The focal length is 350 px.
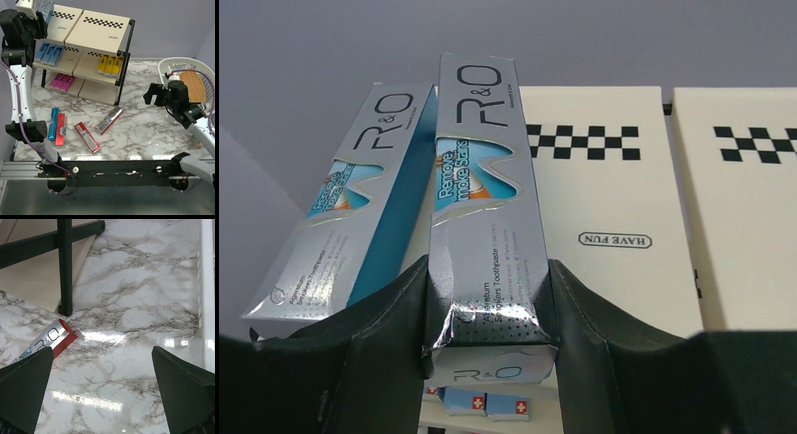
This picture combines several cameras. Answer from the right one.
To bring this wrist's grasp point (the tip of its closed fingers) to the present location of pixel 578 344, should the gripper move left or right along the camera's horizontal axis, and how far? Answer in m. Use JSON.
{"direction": "right", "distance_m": 0.022}

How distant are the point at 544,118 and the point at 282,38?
23.5cm

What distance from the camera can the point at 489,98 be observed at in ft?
0.621

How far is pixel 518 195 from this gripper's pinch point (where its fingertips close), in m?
0.031

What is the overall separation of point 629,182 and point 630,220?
0.032 m

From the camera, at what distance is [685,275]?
0.190 m

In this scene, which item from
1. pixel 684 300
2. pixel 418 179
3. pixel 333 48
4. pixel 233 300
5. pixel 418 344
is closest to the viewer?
pixel 418 344

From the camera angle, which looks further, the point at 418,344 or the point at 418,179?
the point at 418,179

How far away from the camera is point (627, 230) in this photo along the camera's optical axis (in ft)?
0.697

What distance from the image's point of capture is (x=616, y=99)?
11.31 inches

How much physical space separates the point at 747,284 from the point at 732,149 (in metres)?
0.107

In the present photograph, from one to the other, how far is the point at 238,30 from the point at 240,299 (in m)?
0.250

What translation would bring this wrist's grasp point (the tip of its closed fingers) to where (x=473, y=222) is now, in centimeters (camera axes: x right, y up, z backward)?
(-0.8, 1.8, 1.2)

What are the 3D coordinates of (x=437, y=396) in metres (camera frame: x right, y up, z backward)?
(-0.068, -0.164, -0.330)

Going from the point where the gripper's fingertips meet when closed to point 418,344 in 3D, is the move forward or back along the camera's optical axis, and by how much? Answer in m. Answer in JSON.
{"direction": "back", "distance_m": 0.043}

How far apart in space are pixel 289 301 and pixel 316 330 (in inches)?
3.59

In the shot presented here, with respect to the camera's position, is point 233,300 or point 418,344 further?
point 233,300

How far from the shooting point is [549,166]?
9.93 inches

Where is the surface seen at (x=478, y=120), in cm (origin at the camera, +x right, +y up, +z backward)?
(-1.6, 5.0, -17.7)

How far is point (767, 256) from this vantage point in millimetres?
194

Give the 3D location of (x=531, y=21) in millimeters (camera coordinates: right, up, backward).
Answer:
(17, 158, -279)

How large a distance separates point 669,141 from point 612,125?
0.146 ft

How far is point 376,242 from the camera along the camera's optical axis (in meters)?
0.176

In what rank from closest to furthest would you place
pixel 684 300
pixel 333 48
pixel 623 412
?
1. pixel 623 412
2. pixel 684 300
3. pixel 333 48

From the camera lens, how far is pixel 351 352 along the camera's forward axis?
0.212 feet

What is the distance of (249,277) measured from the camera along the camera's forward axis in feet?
1.223

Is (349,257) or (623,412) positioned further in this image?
(349,257)
